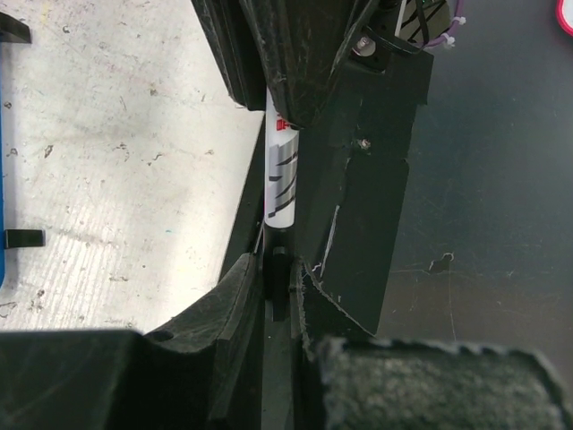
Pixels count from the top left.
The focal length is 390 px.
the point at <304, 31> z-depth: 9.0 centimeters
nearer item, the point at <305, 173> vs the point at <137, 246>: the point at <137, 246>
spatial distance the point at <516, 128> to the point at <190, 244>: 40.5 centimeters
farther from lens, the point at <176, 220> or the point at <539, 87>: the point at <539, 87>
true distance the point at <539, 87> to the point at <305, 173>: 34.7 centimeters
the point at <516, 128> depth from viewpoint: 46.4 centimeters
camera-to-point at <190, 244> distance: 32.8 centimeters
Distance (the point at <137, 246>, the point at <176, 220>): 3.8 centimeters
